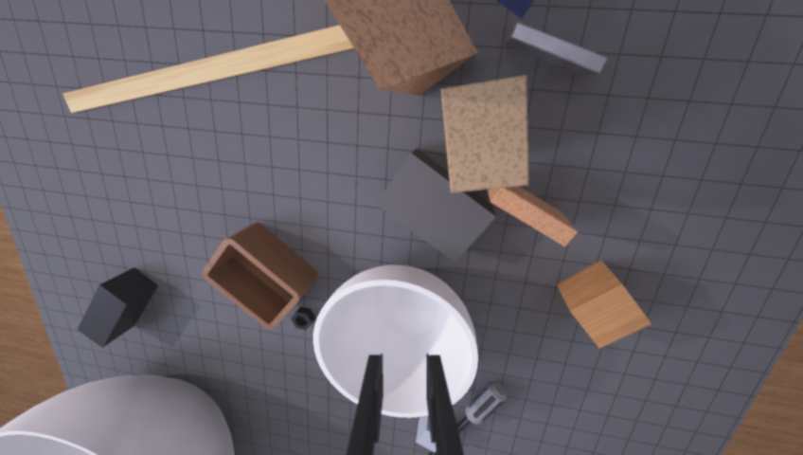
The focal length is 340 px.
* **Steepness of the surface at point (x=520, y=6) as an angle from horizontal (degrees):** 12°
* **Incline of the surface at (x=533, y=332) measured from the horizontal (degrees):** 0°
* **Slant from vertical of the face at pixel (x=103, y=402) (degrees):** 11°
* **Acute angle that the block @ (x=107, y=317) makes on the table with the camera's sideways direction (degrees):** 50°
